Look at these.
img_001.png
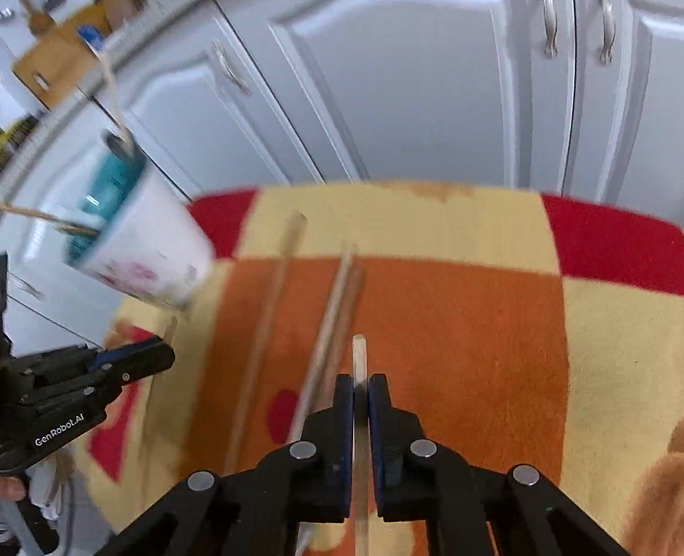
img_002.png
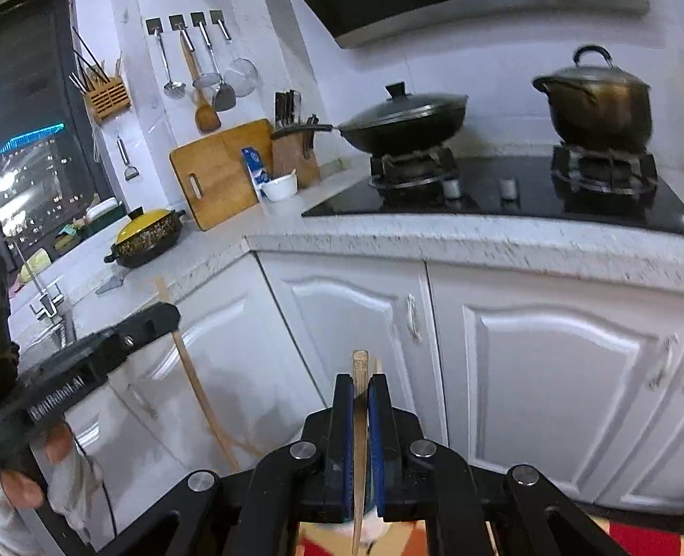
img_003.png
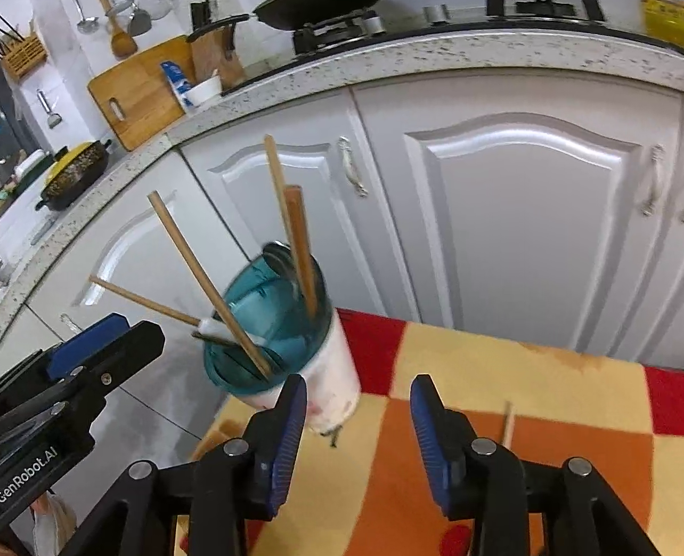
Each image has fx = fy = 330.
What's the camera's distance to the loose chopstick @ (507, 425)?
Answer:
About 0.233 metres
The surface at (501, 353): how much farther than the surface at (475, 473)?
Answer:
About 0.216 metres
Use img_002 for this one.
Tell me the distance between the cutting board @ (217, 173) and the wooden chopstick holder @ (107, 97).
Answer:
About 0.533 metres
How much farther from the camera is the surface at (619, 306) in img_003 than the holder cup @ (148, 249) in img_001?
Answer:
0.193 metres
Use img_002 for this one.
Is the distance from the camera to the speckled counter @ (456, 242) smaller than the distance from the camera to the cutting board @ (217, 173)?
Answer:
Yes
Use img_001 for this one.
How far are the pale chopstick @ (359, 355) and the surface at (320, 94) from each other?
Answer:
About 0.453 metres
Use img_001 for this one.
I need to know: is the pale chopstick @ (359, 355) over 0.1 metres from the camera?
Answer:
Yes
